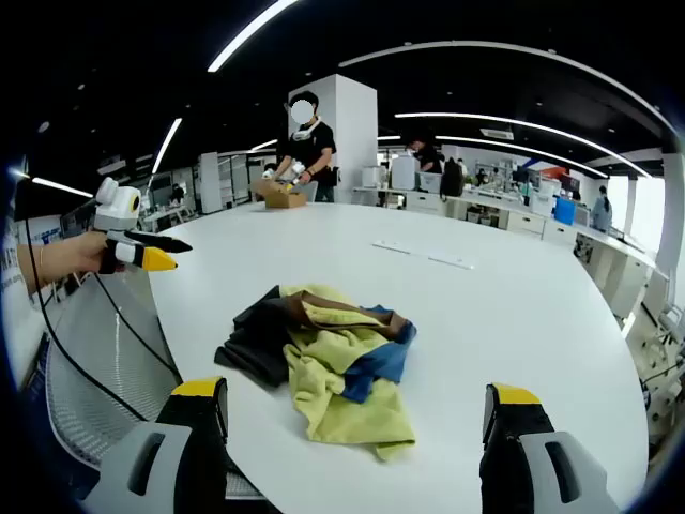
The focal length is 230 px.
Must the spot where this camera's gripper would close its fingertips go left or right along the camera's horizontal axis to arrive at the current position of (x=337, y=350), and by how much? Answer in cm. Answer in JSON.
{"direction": "left", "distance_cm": 2.5}

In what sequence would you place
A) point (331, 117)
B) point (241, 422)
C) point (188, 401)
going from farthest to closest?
1. point (331, 117)
2. point (241, 422)
3. point (188, 401)

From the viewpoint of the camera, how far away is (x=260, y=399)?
20.8 cm

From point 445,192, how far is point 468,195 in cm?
59.2

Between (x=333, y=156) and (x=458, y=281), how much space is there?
2589 mm

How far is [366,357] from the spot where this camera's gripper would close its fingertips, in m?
0.077

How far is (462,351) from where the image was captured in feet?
0.879

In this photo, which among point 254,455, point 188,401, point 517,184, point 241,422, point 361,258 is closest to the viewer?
point 188,401

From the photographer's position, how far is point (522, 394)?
0.235 ft

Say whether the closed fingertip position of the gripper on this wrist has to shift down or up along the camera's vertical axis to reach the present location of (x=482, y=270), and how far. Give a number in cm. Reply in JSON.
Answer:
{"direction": "up", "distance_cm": 7.6}

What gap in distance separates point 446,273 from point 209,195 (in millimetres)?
6063

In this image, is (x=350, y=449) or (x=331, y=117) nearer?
(x=350, y=449)

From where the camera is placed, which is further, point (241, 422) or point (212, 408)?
point (241, 422)

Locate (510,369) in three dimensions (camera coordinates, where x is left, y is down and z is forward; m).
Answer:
(-0.206, 0.119, 0.226)

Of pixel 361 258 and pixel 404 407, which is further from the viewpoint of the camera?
pixel 361 258

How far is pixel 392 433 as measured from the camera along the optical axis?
16.6 centimetres

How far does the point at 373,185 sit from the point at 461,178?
105.6 centimetres

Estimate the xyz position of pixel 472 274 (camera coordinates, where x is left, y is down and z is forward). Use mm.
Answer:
(-281, -9, 478)

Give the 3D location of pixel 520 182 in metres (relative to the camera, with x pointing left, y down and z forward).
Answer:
(-4.351, -2.482, 4.272)

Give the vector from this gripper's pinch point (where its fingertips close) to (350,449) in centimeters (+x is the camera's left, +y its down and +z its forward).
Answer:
(1.3, 9.8, 3.4)

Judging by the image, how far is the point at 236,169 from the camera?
490.1 cm

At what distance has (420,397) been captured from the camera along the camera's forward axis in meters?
0.212

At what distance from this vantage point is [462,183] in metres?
2.121

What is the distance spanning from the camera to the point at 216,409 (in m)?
0.070

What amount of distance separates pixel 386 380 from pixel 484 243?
0.674 meters

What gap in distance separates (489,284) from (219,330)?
53.2 cm

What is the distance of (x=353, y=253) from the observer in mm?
602
